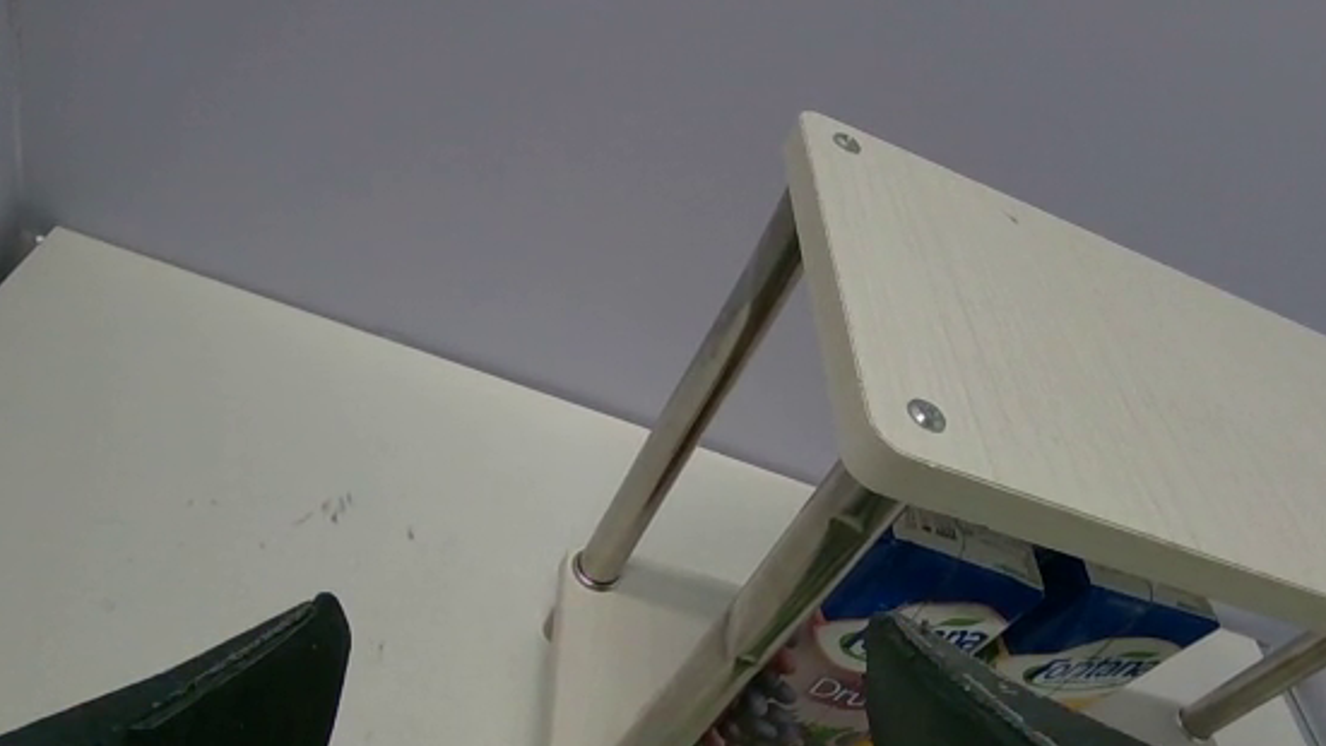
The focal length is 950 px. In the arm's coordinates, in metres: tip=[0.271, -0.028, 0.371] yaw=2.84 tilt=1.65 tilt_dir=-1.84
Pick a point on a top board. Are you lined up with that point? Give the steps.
Top board: pixel (1079, 391)
Where the gripper would land if lowered vertically: below the picture
Error right in the picture ≈ 0.166 m
Error up in the picture ≈ 0.154 m
Picture right, in the arm's axes = (cos(yaw), sin(yaw)) = (cos(2.84), sin(2.84)) = (-0.955, 0.297)
Picture up, in the arm's axes = (-sin(yaw), cos(yaw)) = (-0.297, -0.955)
Move = error right × picture right + error up × picture up = 0.166 × (-0.955, 0.297) + 0.154 × (-0.297, -0.955) = (-0.204, -0.098) m
Goal = tip + move = (0.271, -0.028) + (-0.204, -0.098) = (0.067, -0.126) m
Length of the move = √((-0.204)² + (-0.098)²) = 0.226 m
Lined up (within 0.02 m)? 0.226 ≥ 0.02, so no
